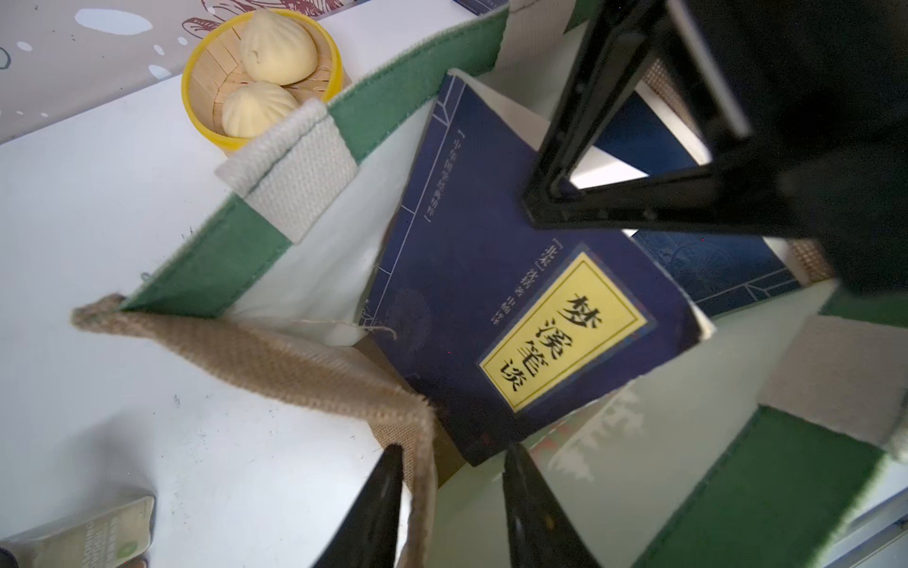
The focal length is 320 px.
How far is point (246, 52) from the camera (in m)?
0.32
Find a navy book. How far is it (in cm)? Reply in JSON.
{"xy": [528, 316], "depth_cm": 14.4}
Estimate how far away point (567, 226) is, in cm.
10.9
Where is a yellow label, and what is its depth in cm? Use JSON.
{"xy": [581, 318], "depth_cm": 12.7}
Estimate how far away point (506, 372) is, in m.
0.17
